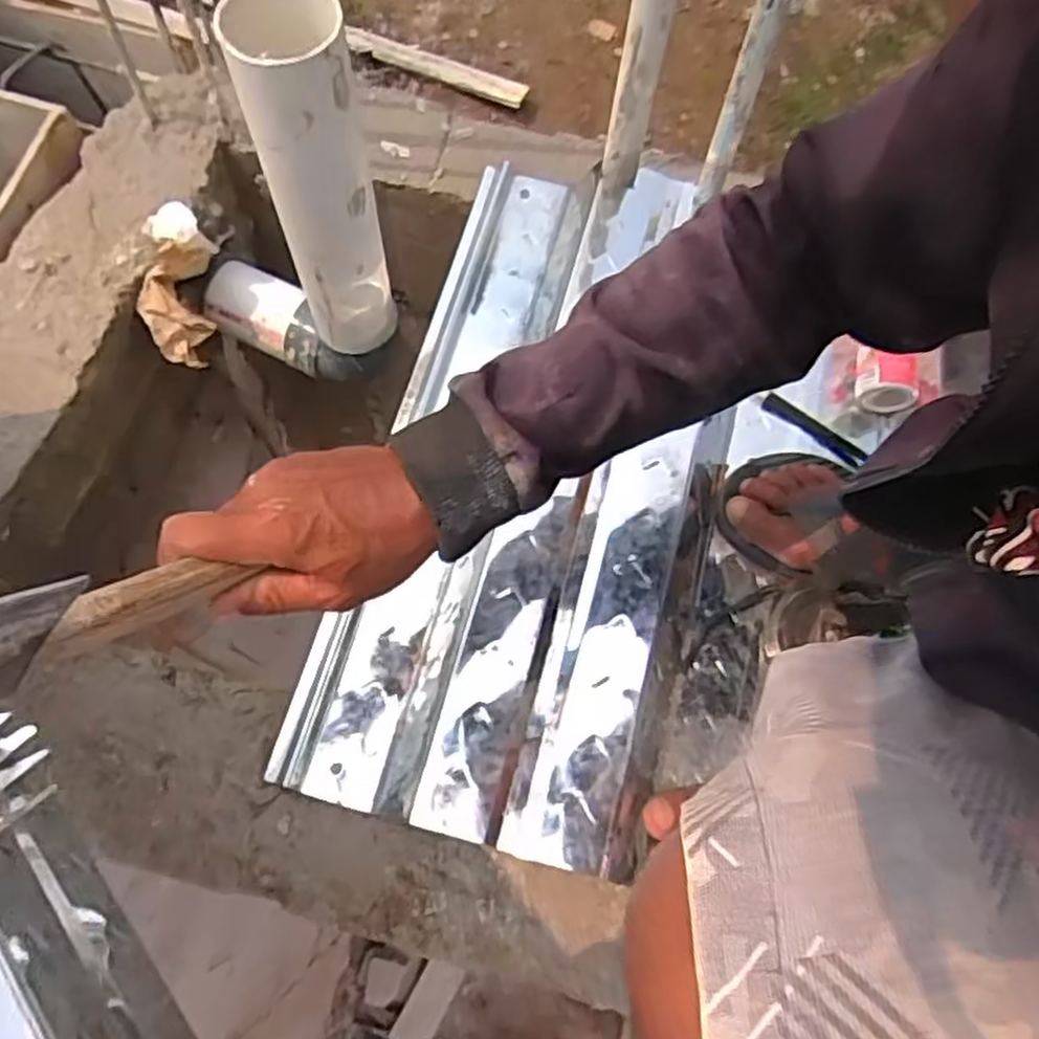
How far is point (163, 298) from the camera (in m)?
0.728
